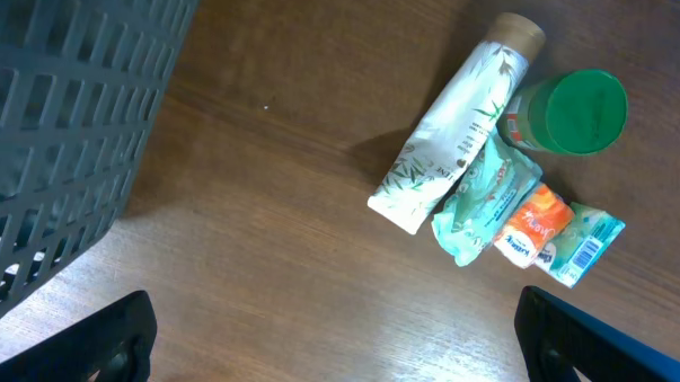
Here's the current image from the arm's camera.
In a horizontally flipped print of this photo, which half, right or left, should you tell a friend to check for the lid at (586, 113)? Left.
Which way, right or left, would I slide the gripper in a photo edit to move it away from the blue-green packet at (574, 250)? Left.
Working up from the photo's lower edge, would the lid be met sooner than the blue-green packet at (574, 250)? No.
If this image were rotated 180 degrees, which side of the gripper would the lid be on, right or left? Left.
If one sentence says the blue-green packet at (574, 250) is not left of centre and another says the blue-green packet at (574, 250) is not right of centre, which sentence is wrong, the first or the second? The second.
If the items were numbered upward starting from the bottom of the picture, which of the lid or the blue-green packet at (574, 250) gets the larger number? The lid.
